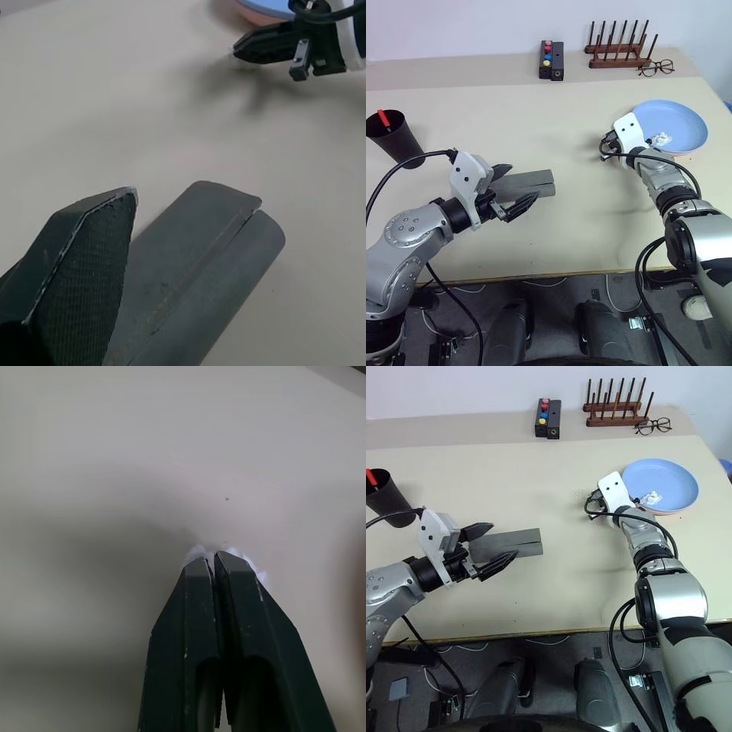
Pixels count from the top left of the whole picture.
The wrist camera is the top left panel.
> How far does the camera sit from the pink plate near (249, 13)? Use millimetres.
415mm, roughly.
> Estimate the camera's range to the point at (348, 62). Use millimetres.
Roughly 292mm from the viewpoint.
> Tell me the distance between the pink plate near (249, 13) and the point at (345, 218). Use millimetres.
Roughly 273mm.
> what depth is the point at (195, 107) at
Use millimetres.
I'd estimate 329mm.
> What's the distance from my viewpoint to the point at (238, 47)? Use millimetres.
Estimated at 347mm.
> How far would I have to move to get from the point at (275, 184) to the point at (348, 62) in a straight line? Use millimetres.
Estimated: 118mm.
